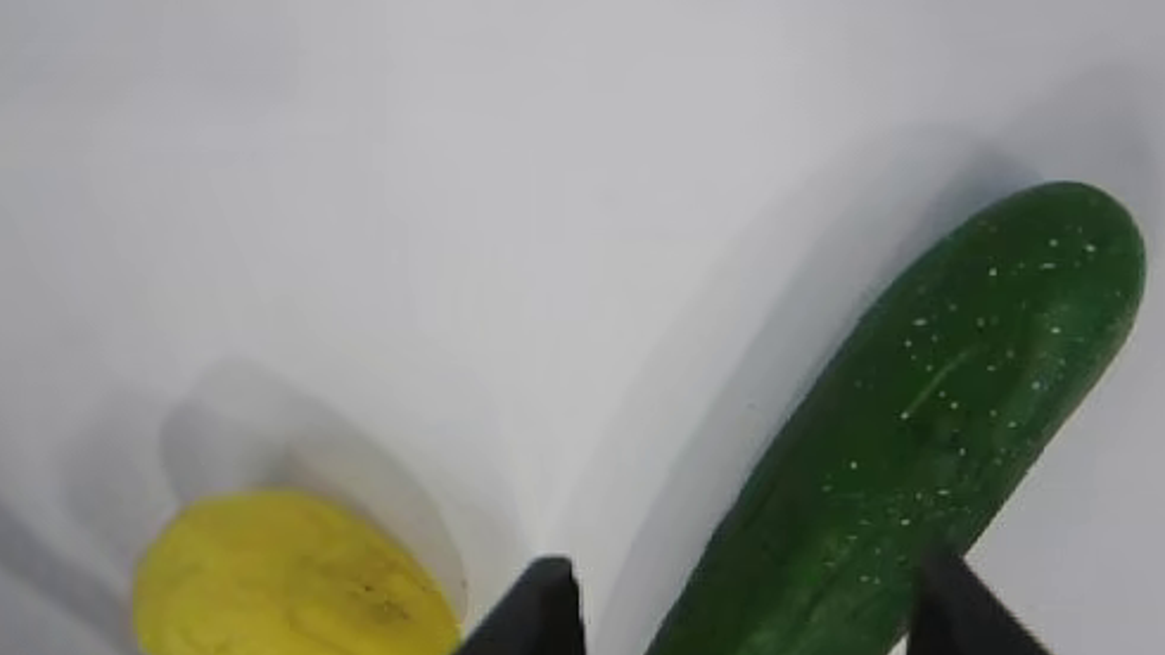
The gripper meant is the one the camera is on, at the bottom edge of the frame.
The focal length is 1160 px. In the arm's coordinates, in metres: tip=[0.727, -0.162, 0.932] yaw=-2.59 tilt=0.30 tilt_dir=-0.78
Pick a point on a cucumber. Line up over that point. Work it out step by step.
Cucumber: at (871, 542)
Going straight down, the gripper lands at: (765, 436)
Error right in the picture ≈ 0.021 m
Error up in the picture ≈ -0.017 m
Picture right, in the arm's axes = (cos(yaw), sin(yaw)) = (cos(-2.59), sin(-2.59)) = (-0.852, -0.524)
Picture up, in the arm's axes = (-sin(yaw), cos(yaw)) = (0.524, -0.852)
Move = error right · picture right + error up · picture up = 0.021 · (-0.852, -0.524) + (-0.017) · (0.524, -0.852) = (-0.027, 0.003) m
Goal = tip + move = (0.727, -0.162) + (-0.027, 0.003) = (0.700, -0.159) m
Distance to move = √((-0.027)² + 0.003²) = 0.027 m
Already lined up (within 0.02 m)? 0.027 ≥ 0.02, so no
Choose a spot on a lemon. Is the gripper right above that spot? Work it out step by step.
Lemon: at (285, 620)
Going straight down, the gripper lands at: (765, 436)
Error right in the picture ≈ -0.091 m
Error up in the picture ≈ -0.032 m
Picture right, in the arm's axes = (cos(yaw), sin(yaw)) = (cos(-2.59), sin(-2.59)) = (-0.852, -0.524)
Picture up, in the arm's axes = (-sin(yaw), cos(yaw)) = (0.524, -0.852)
Move = error right · picture right + error up · picture up = -0.091 · (-0.852, -0.524) + (-0.032) · (0.524, -0.852) = (0.061, 0.075) m
Goal = tip + move = (0.727, -0.162) + (0.061, 0.075) = (0.788, -0.087) m
Distance to move = √(0.061² + 0.075²) = 0.097 m
Lined up (within 0.02 m)? 0.097 ≥ 0.02, so no
